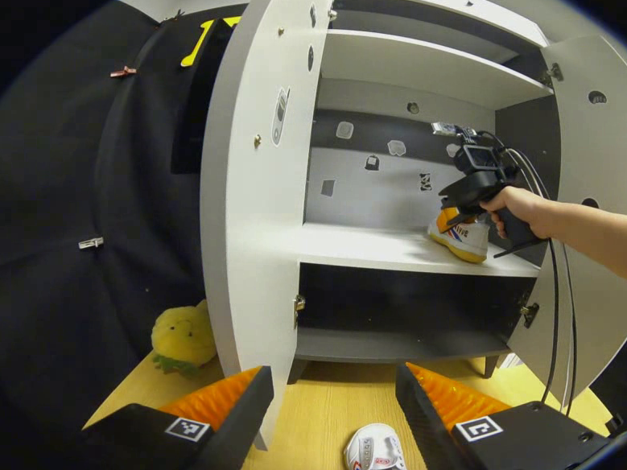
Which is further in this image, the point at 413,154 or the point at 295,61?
the point at 413,154

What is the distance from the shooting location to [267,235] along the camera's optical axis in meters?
0.204

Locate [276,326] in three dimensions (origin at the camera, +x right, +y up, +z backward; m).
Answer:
(-0.041, -0.111, -0.259)

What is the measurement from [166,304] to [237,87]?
921 mm

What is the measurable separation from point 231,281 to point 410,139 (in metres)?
0.608

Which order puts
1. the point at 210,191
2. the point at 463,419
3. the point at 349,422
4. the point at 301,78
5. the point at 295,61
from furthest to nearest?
the point at 349,422, the point at 301,78, the point at 295,61, the point at 210,191, the point at 463,419

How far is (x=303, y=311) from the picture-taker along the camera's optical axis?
55.1cm

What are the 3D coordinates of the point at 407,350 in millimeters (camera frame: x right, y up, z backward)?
(177, -248, -420)

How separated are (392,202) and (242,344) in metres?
0.552

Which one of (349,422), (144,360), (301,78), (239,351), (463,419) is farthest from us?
(144,360)

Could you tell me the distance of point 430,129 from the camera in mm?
566

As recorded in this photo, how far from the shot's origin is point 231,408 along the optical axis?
3.37 inches

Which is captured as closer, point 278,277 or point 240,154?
point 240,154

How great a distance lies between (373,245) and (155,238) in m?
0.706

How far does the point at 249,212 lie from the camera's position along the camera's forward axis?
0.156m

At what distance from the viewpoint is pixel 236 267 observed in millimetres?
143

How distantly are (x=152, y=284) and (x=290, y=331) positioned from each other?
27.33 inches

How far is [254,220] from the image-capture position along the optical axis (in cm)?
16.8

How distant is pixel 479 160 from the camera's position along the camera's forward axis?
29.9cm

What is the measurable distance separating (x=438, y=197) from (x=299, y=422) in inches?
26.14

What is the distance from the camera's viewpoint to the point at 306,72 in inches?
9.75

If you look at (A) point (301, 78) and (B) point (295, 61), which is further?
(A) point (301, 78)

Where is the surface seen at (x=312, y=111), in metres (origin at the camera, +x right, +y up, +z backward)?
(-0.004, 0.210, -0.345)
